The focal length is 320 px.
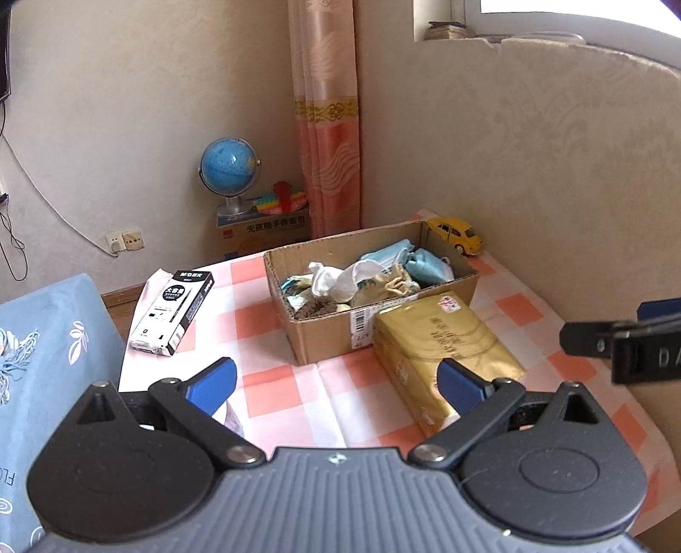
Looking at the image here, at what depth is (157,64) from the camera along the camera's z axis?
79.7 cm

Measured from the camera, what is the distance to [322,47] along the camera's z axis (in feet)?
2.14

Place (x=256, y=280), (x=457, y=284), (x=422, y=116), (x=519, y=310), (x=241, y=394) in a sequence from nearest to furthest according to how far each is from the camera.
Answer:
(x=241, y=394) < (x=457, y=284) < (x=519, y=310) < (x=256, y=280) < (x=422, y=116)

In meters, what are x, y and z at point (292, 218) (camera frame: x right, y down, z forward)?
(-0.156, -0.237, 1.093)

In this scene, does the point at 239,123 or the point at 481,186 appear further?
the point at 239,123

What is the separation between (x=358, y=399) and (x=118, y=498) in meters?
0.28

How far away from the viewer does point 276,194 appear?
118.7 cm

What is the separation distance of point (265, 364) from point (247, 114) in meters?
1.06

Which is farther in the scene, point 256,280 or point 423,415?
point 256,280

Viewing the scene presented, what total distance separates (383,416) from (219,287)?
0.30 meters

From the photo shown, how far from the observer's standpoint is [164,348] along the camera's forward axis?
0.34 metres

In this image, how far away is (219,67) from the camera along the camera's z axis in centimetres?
90.0

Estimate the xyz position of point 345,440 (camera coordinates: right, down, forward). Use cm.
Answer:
(0.8, 13.9, 26.3)

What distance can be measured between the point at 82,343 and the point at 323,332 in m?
0.68

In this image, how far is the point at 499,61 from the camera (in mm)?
335

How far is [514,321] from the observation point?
0.36 meters

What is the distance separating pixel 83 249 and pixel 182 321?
1.15m

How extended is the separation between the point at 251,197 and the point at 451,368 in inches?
48.83

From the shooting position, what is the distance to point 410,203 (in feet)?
2.35

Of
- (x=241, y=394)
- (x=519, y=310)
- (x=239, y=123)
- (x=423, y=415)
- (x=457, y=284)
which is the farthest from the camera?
(x=239, y=123)

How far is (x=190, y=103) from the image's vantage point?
93.9 centimetres

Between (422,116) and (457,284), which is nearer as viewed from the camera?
(457,284)

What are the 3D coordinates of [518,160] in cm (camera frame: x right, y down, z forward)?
(26.5, -18.3, 38.1)
